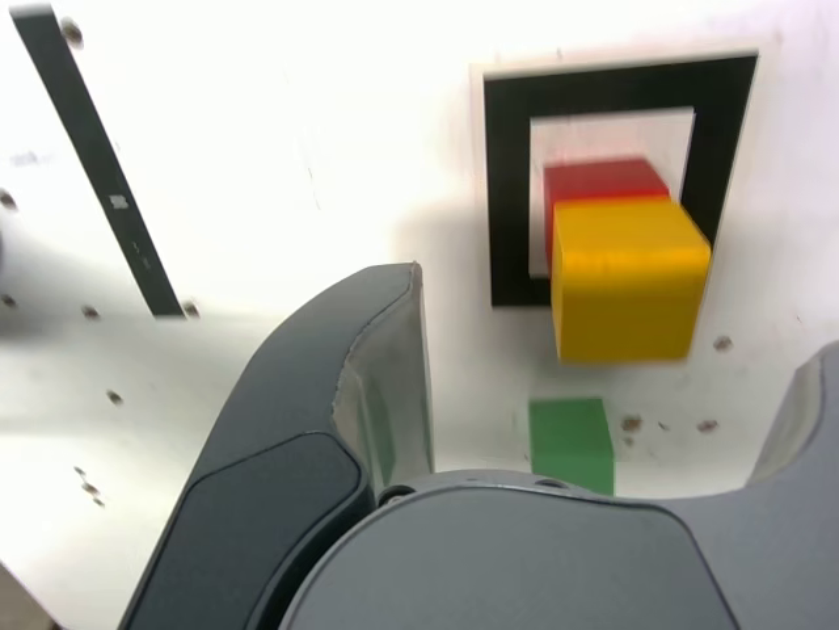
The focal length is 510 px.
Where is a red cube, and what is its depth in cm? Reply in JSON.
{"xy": [597, 181], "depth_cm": 19.1}
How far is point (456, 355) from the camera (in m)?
0.272
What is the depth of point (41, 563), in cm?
47.6
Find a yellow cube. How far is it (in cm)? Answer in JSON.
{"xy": [628, 278], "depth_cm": 14.6}
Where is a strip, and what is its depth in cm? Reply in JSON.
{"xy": [98, 158], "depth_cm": 23.8}
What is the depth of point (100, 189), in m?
0.247
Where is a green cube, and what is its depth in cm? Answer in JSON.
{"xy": [573, 440], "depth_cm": 26.1}
